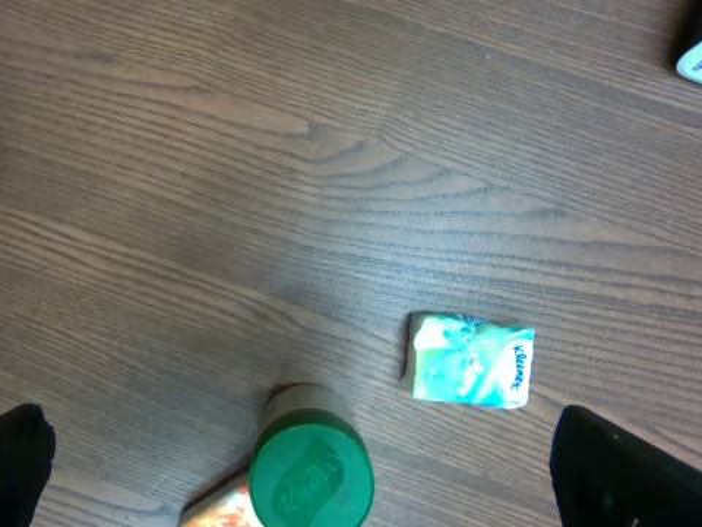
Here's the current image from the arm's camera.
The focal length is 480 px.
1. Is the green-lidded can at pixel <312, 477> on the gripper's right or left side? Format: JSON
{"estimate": "right"}
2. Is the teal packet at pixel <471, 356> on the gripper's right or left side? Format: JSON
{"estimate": "right"}
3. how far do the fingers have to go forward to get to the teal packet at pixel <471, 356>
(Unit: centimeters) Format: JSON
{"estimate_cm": 16.9}
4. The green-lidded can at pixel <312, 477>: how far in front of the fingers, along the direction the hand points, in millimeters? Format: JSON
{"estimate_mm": 96}
